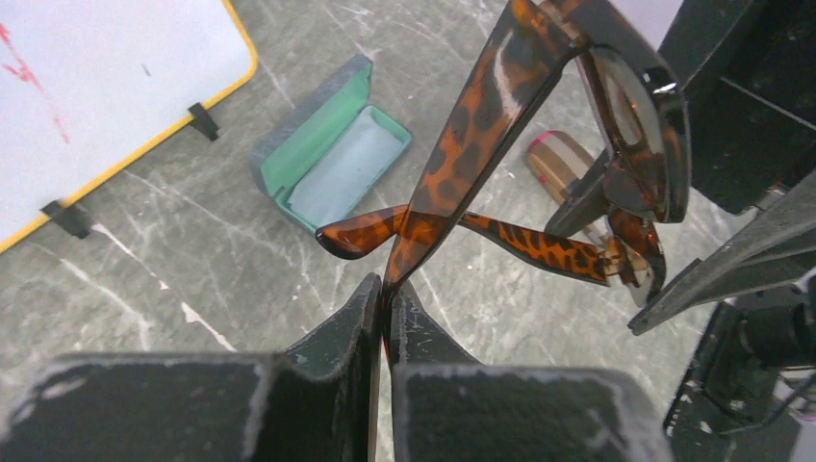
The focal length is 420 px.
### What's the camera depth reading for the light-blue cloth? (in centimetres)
42.8cm.

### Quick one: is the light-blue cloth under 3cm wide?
No.

